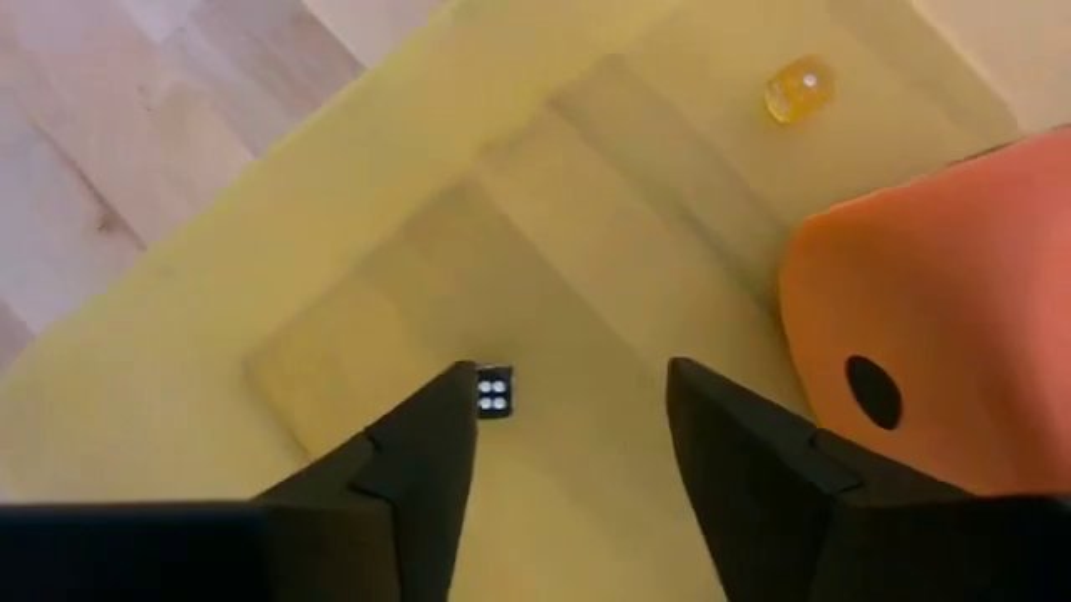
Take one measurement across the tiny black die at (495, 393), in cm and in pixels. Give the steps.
Actual span ≈ 1.5 cm
Endpoints: (495, 365), (495, 417)
Span in pixels = 417 - 365 = 52 px
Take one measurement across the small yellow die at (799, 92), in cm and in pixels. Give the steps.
Actual span ≈ 1.6 cm
Endpoints: (783, 67), (813, 112)
Span in pixels = √((813 - 783)² + (112 - 67)²) = 54 px
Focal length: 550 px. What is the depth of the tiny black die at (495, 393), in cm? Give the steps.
Depth = focal length · actual span / span in pixels = 550 · 1.5 / 52 = 15.9 cm
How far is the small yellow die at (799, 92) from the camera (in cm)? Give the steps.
Depth = focal length · actual span / span in pixels = 550 · 1.6 / 54 = 16.3 cm
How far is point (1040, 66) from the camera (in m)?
0.161
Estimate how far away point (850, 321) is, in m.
0.120
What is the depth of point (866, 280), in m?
0.112
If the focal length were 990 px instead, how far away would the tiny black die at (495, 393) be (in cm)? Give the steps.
Depth = focal length · actual span / span in pixels = 990 · 1.5 / 52 = 28.6 cm
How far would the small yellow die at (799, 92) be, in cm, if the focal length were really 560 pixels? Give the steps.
Depth = focal length · actual span / span in pixels = 560 · 1.6 / 54 = 16.6 cm
